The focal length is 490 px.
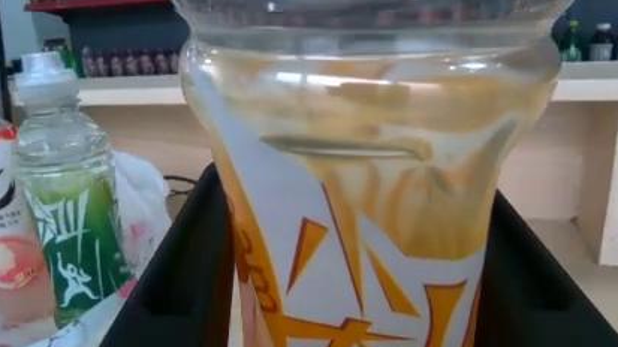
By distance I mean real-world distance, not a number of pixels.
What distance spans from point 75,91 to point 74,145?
4.1cm

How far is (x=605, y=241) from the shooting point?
467 millimetres

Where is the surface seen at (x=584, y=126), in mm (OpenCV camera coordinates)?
(284, -48, 512)

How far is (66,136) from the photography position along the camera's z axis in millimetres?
344

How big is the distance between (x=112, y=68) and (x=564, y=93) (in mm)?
1999

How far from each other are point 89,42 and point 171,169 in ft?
5.93

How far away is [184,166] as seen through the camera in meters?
0.70

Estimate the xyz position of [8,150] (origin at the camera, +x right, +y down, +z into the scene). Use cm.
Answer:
(-24.9, -1.9, 40.3)

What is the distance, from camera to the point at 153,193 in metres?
0.46

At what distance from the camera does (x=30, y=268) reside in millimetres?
426

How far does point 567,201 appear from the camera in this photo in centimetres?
55.0

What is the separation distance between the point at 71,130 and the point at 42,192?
0.05 metres

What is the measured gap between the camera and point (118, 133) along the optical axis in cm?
71.4

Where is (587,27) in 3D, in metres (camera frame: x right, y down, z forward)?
(0.943, -0.495, 1.691)

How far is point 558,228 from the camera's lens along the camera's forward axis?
0.55 meters

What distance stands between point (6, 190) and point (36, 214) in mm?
69

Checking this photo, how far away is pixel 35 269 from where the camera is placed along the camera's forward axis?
0.43 m
